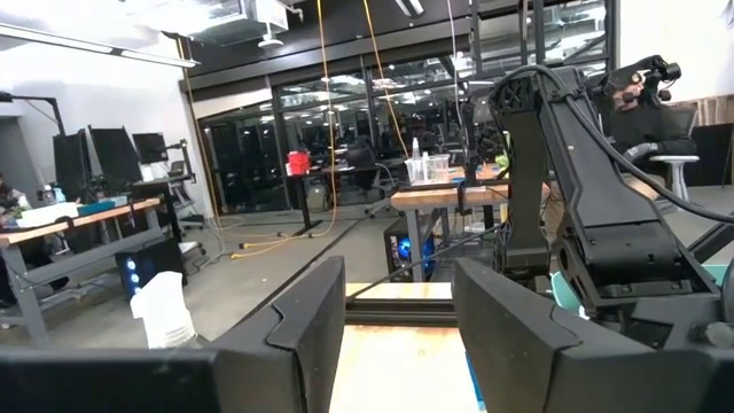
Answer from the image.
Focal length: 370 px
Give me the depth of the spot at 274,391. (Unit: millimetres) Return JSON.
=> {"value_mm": 48}
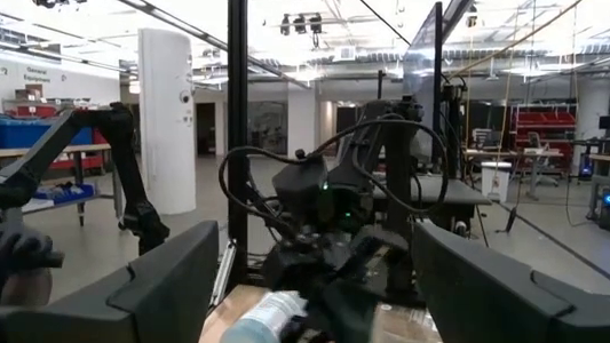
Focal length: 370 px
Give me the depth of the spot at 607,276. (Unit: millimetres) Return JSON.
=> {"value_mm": 3180}
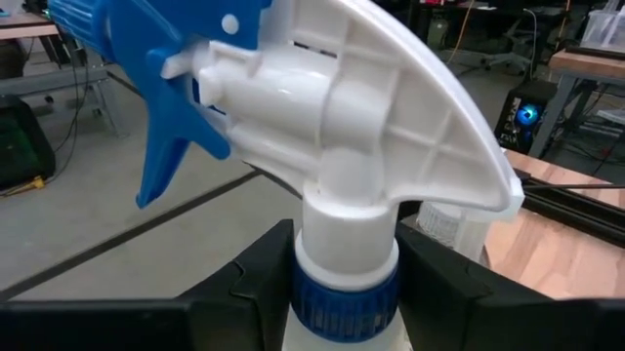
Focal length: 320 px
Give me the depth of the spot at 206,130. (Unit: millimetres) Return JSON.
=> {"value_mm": 77}
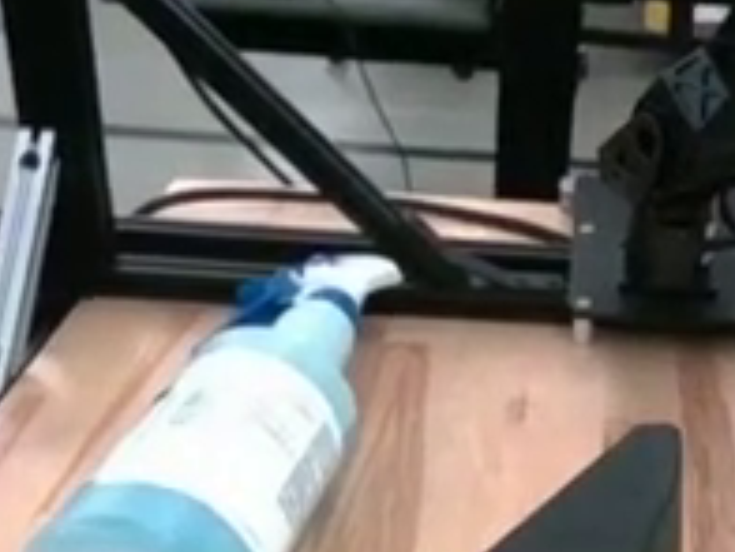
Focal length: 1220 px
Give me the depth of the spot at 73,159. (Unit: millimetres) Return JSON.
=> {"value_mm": 782}
